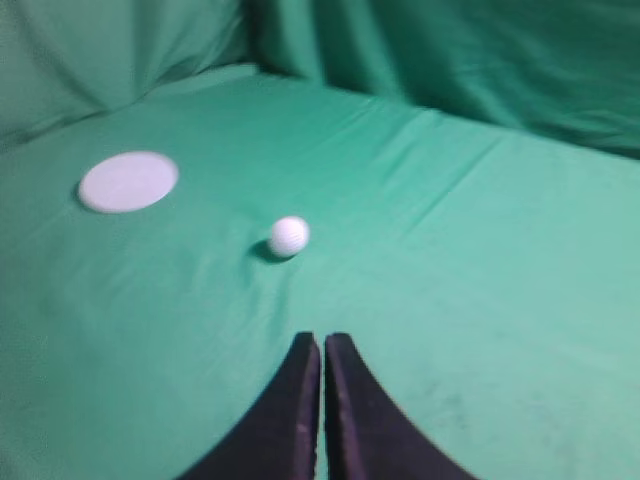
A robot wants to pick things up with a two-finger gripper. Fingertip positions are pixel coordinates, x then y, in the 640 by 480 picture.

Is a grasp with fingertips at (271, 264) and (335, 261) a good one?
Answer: No

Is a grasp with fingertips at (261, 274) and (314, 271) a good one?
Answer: No

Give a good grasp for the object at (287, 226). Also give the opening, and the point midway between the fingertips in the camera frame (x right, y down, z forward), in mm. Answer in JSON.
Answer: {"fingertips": [[260, 253], [317, 244]], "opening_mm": 60, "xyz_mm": [-35, 28, 520]}

